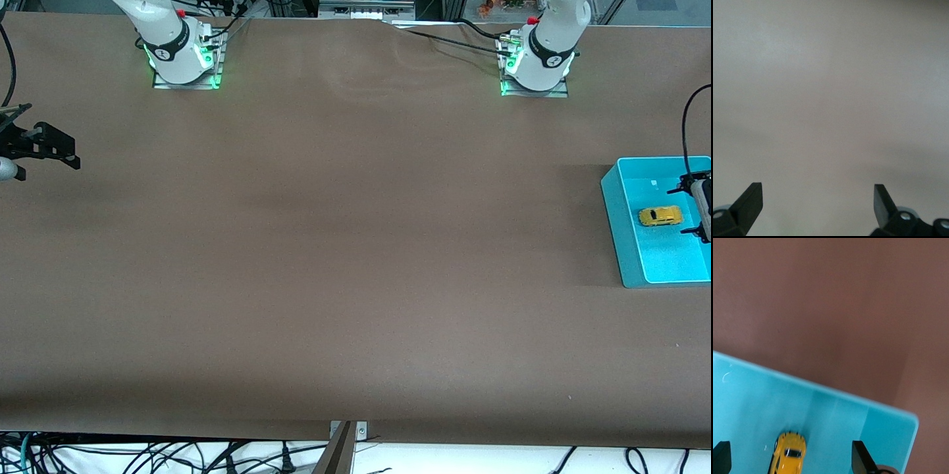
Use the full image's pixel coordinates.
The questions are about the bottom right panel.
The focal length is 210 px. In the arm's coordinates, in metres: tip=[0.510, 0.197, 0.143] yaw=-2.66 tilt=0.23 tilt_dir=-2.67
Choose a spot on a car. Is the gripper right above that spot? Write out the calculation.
Car: at (785, 463)
Going straight down, the gripper lands at: (774, 401)
Gap right in the picture: about 0.009 m
Gap up in the picture: about -0.080 m
Picture right, in the arm's axes = (cos(yaw), sin(yaw)) = (cos(-2.66), sin(-2.66)) = (-0.886, -0.463)
Picture up, in the arm's axes = (-sin(yaw), cos(yaw)) = (0.463, -0.886)
Move = gap right * picture right + gap up * picture up = 0.009 * (-0.886, -0.463) + (-0.080) * (0.463, -0.886) = (-0.045, 0.067) m
Goal = tip + move = (0.510, 0.197) + (-0.045, 0.067) = (0.465, 0.264) m
Length of the move = sqrt((-0.045)^2 + 0.067^2) = 0.081 m
Lined up (within 0.02 m)? 0.081 >= 0.02, so no
